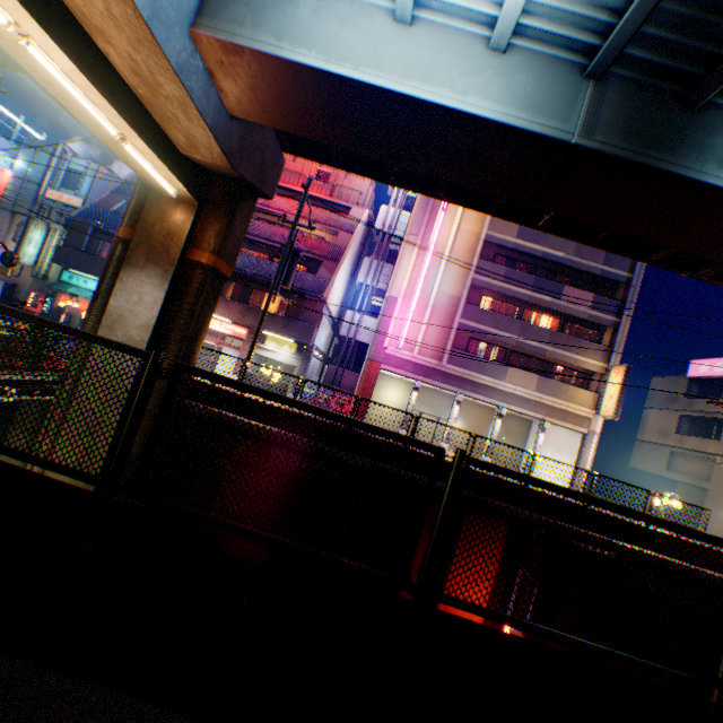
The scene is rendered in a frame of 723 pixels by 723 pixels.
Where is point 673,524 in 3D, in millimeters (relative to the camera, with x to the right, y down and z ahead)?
(2520, 1317, 2916)

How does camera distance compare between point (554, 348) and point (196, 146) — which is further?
point (554, 348)

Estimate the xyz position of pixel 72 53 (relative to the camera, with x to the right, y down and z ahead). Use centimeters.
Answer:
(-488, -521, 612)

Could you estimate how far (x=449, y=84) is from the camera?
646 cm

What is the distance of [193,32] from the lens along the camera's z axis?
6.59m

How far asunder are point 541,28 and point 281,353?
20.3 m

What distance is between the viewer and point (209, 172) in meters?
10.9

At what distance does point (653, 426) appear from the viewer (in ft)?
102

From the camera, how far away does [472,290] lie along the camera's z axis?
83.1 ft

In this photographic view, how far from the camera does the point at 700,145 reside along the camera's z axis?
20.8 feet

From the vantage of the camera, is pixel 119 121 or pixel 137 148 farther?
pixel 137 148

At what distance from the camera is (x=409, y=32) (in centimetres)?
654

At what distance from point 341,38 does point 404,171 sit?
527cm

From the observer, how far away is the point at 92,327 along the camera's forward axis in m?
11.1

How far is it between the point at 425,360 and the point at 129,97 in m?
19.4

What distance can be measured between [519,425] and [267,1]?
31.1 metres

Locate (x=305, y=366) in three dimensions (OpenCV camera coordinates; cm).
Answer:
(-371, 34, 2395)

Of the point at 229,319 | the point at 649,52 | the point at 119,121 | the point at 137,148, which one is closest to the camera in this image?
the point at 649,52

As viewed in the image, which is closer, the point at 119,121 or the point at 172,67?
the point at 172,67

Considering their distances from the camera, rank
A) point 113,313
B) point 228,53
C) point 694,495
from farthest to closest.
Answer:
point 694,495 → point 113,313 → point 228,53

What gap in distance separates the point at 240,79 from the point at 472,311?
19399 mm

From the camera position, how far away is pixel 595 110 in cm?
640

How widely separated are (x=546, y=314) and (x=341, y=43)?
23.2 metres
